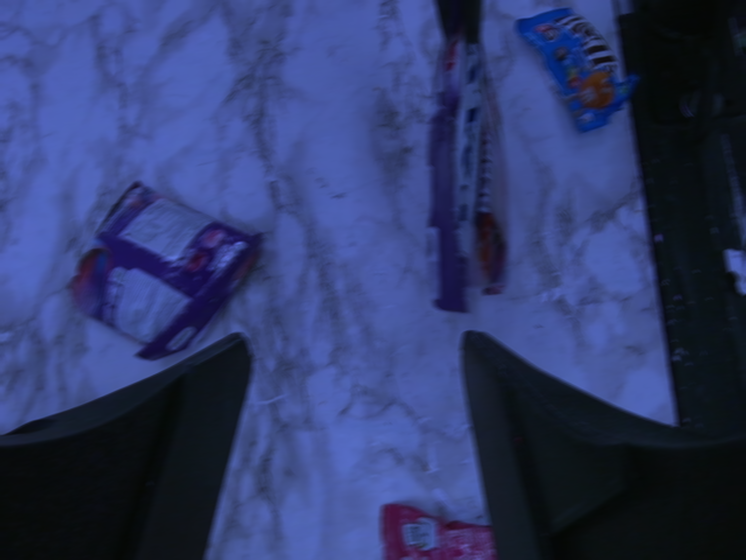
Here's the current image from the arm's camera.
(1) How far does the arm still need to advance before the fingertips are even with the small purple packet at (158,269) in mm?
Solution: 159 mm
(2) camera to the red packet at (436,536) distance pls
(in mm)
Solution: 313 mm
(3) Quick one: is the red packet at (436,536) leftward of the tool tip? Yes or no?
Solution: no
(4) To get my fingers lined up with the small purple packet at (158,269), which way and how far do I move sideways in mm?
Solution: left 163 mm
